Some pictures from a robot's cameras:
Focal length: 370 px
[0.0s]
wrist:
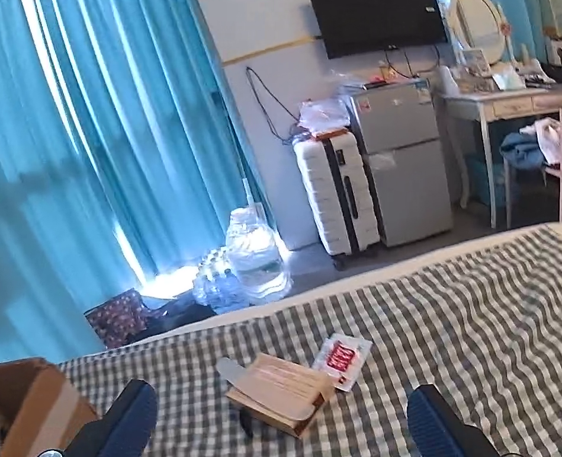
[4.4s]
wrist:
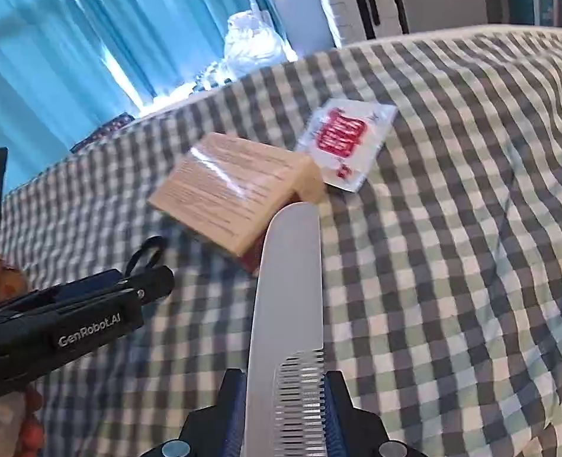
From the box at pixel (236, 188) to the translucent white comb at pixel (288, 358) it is 0.12 meters.
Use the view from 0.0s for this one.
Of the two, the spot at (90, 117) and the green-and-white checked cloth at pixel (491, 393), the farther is the spot at (90, 117).
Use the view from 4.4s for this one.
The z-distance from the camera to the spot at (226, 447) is 0.07 meters.
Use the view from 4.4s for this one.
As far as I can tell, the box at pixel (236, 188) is 0.22 meters from the camera.
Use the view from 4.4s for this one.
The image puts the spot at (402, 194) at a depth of 0.21 meters.
